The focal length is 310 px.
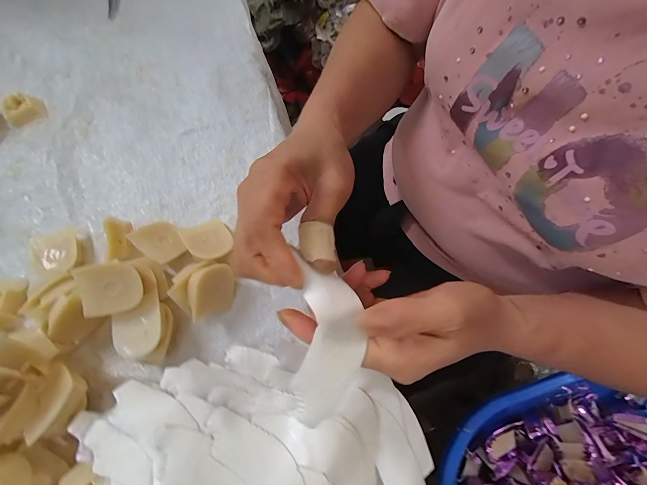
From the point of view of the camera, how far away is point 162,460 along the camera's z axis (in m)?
0.193

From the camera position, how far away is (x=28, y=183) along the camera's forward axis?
0.319 metres

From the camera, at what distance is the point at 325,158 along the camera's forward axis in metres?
0.186

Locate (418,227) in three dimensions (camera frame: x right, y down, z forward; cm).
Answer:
(11.4, -1.8, 37.1)

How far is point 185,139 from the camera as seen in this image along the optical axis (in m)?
0.338

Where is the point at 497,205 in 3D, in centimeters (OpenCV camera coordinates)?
(13.7, -2.9, 24.3)

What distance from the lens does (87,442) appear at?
0.198 m

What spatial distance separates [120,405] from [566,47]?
346mm

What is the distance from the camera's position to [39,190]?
31.9 cm

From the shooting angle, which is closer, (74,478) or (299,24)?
(74,478)

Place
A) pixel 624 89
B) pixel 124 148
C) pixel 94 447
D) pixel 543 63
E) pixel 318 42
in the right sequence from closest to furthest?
1. pixel 624 89
2. pixel 543 63
3. pixel 94 447
4. pixel 124 148
5. pixel 318 42

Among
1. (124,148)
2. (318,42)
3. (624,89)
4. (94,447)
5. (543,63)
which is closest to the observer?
(624,89)

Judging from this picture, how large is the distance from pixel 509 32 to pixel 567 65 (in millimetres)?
39

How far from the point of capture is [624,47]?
150 millimetres

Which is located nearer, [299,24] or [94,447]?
[94,447]

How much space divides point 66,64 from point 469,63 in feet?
1.480

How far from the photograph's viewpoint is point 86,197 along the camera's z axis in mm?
318

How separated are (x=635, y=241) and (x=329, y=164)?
6.86 inches

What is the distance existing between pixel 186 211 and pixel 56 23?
335 millimetres

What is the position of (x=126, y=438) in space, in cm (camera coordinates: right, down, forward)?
(-12.8, 12.7, 20.1)

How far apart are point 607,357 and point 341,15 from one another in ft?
3.966

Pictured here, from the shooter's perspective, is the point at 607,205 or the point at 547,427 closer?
the point at 607,205

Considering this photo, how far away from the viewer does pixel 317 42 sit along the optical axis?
1.088 meters
